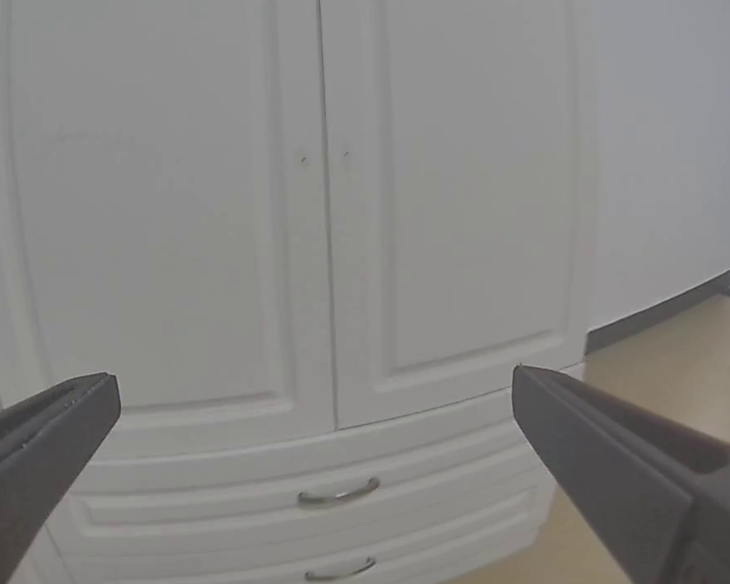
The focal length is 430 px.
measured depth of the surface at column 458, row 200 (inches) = 19.5
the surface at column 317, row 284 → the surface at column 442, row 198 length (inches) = 6.8
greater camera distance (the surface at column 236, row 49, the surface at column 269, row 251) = surface at column 269, row 251
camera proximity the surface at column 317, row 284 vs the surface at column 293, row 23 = surface at column 293, row 23
